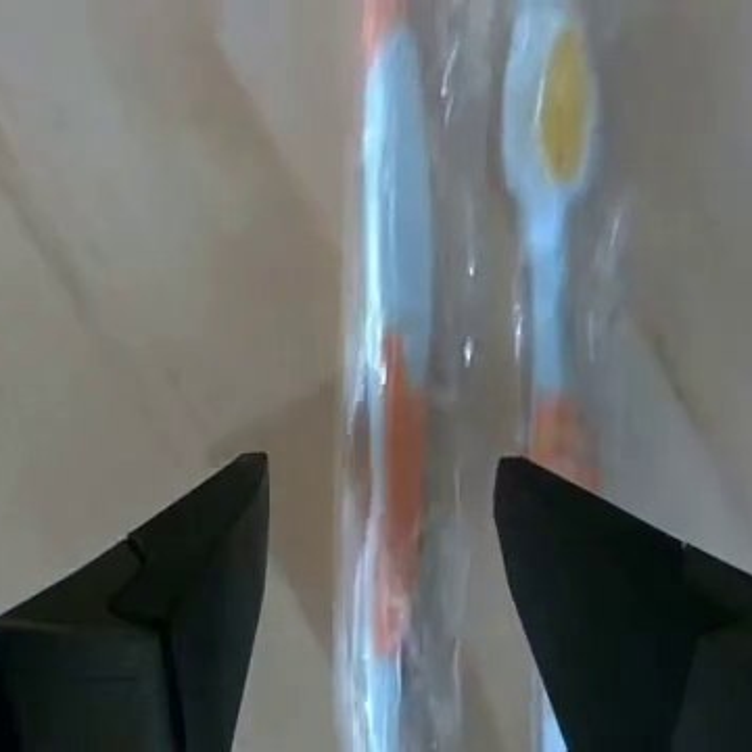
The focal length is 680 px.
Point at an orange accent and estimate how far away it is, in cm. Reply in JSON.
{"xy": [406, 404], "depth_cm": 12.6}
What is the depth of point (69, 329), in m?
0.120
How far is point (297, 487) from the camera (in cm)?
12.7
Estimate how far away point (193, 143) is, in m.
0.118
